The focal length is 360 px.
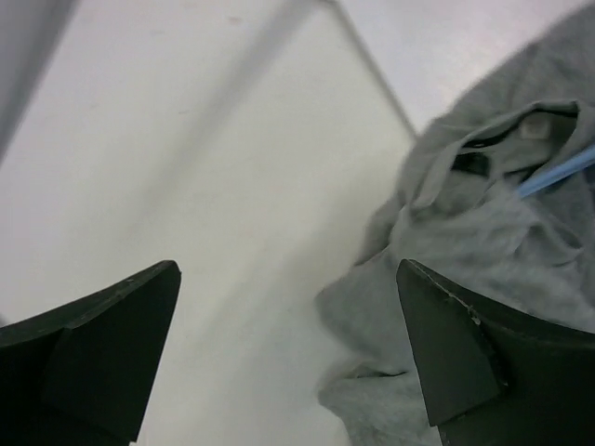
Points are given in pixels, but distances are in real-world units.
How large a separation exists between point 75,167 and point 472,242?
411mm

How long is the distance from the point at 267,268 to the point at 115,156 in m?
0.205

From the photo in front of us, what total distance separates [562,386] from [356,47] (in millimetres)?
308

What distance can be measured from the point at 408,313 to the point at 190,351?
1.080 ft

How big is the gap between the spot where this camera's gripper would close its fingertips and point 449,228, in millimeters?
159

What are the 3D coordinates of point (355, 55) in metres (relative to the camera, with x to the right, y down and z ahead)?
(0.048, -0.145, 0.310)

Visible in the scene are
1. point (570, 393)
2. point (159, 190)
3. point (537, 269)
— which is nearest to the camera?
point (570, 393)

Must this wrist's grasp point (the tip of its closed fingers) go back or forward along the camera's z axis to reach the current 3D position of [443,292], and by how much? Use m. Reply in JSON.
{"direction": "back", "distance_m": 0.048}

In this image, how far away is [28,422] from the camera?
70mm

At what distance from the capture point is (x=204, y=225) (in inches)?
14.63

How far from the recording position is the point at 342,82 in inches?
12.43

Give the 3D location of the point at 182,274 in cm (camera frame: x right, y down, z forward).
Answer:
(-12.5, 5.3, 38.7)

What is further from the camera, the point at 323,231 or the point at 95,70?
the point at 95,70

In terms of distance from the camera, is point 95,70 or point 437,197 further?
point 95,70

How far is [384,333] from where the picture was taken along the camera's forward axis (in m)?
0.295

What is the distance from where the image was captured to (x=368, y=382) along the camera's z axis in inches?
12.66

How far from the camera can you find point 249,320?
0.374m

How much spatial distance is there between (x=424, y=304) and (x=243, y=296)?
27.8 centimetres

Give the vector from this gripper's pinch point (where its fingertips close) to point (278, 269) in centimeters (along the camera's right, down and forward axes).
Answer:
(-1.5, 2.8, 20.8)

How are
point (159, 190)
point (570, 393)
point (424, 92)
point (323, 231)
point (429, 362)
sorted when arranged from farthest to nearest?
point (159, 190) > point (323, 231) > point (424, 92) > point (429, 362) > point (570, 393)

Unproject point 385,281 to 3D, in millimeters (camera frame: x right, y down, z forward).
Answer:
(68, 44, 287)

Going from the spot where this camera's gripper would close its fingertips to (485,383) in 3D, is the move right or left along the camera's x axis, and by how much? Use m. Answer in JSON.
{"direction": "right", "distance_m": 0.046}

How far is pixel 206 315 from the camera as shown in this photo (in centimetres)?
38.7

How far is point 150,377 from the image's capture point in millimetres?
121

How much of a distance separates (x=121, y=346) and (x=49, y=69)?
42.4 cm

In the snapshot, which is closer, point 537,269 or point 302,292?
point 537,269

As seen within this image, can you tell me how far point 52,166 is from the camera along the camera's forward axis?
414mm
